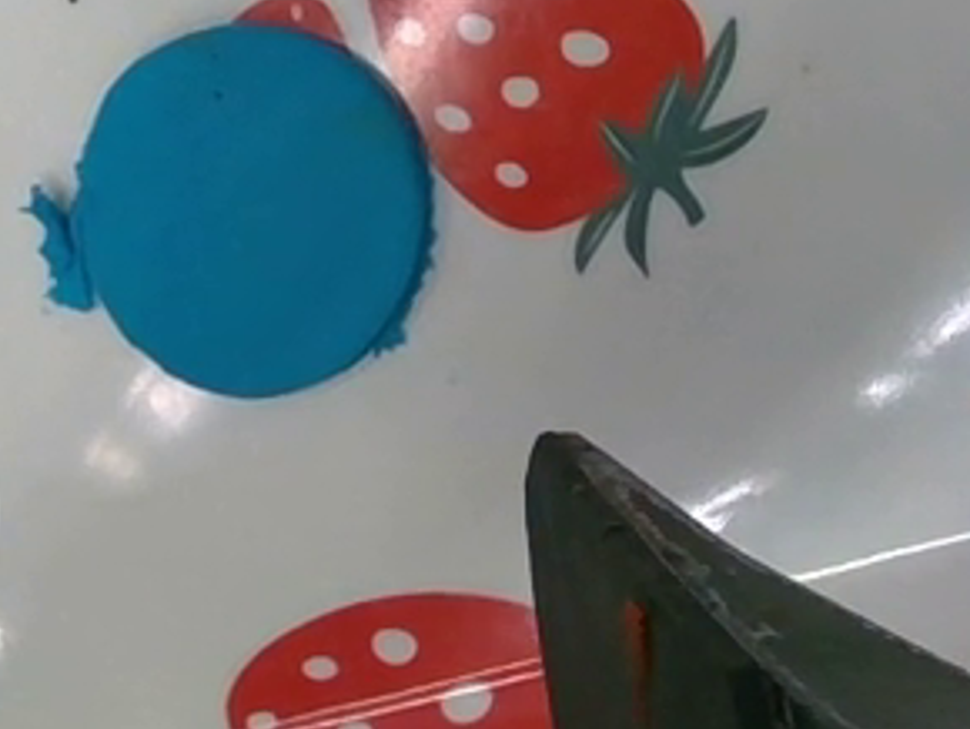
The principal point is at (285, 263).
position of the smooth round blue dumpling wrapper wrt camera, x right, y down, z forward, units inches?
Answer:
(-0.2, -0.3, 9.7)
